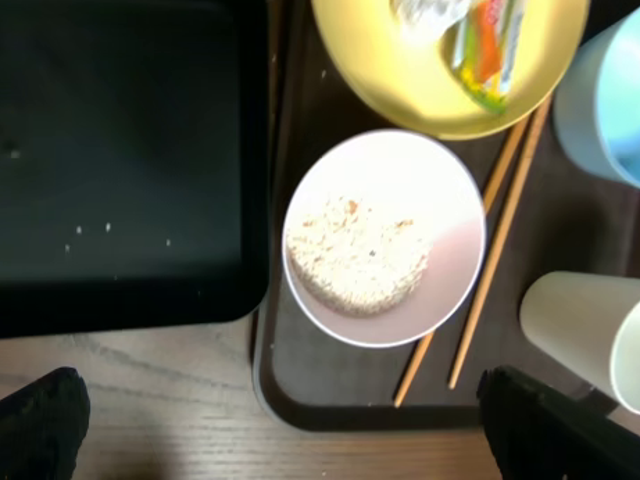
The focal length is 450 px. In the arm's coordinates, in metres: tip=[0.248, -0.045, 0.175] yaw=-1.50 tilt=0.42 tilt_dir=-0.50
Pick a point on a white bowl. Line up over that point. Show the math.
White bowl: pixel (393, 161)
Where the gripper would land: (207, 256)
Error right in the picture ~ 0.107 m
Error up in the picture ~ 0.058 m
Picture right, in the arm's axes = (cos(yaw), sin(yaw)) = (cos(-1.50), sin(-1.50)) = (0.071, -0.997)
Picture up, in the arm's axes = (-sin(yaw), cos(yaw)) = (0.997, 0.071)
Move = error right * picture right + error up * picture up = 0.107 * (0.071, -0.997) + 0.058 * (0.997, 0.071) = (0.065, -0.103) m
Goal = tip + move = (0.248, -0.045) + (0.065, -0.103) = (0.313, -0.148) m
Distance to move = sqrt(0.065**2 + (-0.103)**2) = 0.122 m
Already lined up (within 0.02 m)? 0.122 >= 0.02, so no
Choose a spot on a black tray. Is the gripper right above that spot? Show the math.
Black tray: pixel (50, 110)
Where the gripper would land: (207, 256)
Error right in the picture ~ -0.083 m
Error up in the picture ~ 0.082 m
Picture right, in the arm's axes = (cos(yaw), sin(yaw)) = (cos(-1.50), sin(-1.50)) = (0.071, -0.997)
Picture up, in the arm's axes = (-sin(yaw), cos(yaw)) = (0.997, 0.071)
Move = error right * picture right + error up * picture up = -0.083 * (0.071, -0.997) + 0.082 * (0.997, 0.071) = (0.076, 0.089) m
Goal = tip + move = (0.248, -0.045) + (0.076, 0.089) = (0.324, 0.044) m
Distance to move = sqrt(0.076**2 + 0.089**2) = 0.117 m
Lined up (within 0.02 m)? 0.117 >= 0.02, so no
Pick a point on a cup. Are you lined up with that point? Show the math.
Cup: pixel (636, 113)
Where the gripper would land: (207, 256)
Error right in the picture ~ 0.305 m
Error up in the picture ~ 0.099 m
Picture right, in the arm's axes = (cos(yaw), sin(yaw)) = (cos(-1.50), sin(-1.50)) = (0.071, -0.997)
Picture up, in the arm's axes = (-sin(yaw), cos(yaw)) = (0.997, 0.071)
Move = error right * picture right + error up * picture up = 0.305 * (0.071, -0.997) + 0.099 * (0.997, 0.071) = (0.120, -0.297) m
Goal = tip + move = (0.248, -0.045) + (0.120, -0.297) = (0.368, -0.342) m
Distance to move = sqrt(0.120**2 + (-0.297)**2) = 0.320 m
Lined up (within 0.02 m)? 0.320 >= 0.02, so no
